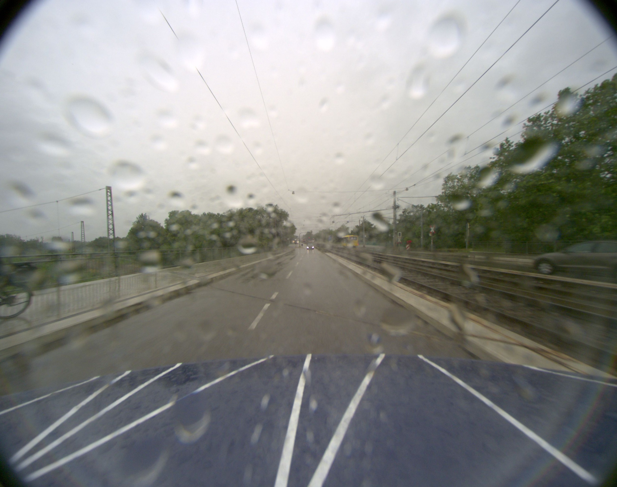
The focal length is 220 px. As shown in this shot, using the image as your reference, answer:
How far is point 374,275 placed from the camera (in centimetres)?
955

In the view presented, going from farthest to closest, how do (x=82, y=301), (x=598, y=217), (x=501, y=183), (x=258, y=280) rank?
(x=501, y=183), (x=598, y=217), (x=258, y=280), (x=82, y=301)

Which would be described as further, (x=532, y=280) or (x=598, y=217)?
(x=598, y=217)

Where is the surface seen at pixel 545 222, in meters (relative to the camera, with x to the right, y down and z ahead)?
(19.41, -1.91, 17.82)

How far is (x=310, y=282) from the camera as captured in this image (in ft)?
29.5

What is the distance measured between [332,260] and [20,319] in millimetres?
17116

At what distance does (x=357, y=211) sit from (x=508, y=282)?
35.5 m

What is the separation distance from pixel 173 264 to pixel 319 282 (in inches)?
423

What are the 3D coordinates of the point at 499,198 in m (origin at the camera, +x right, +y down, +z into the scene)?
(18.69, -4.64, 21.37)

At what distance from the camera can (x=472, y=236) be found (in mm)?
37140

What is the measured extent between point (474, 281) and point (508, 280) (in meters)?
2.10

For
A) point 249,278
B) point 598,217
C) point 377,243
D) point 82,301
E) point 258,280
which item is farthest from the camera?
point 377,243

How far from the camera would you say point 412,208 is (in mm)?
77685

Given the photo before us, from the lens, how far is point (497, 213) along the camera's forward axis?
22.7m

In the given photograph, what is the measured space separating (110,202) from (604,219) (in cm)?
3980

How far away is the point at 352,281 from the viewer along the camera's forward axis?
8.96 meters

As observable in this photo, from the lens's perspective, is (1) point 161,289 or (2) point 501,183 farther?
(2) point 501,183

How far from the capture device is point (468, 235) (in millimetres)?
36185

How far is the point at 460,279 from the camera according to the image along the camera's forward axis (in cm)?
813

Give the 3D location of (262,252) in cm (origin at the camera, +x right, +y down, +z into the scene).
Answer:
(-886, 121, 4034)

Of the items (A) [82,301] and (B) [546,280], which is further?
(B) [546,280]

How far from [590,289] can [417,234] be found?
41.6 metres

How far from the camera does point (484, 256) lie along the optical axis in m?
20.1
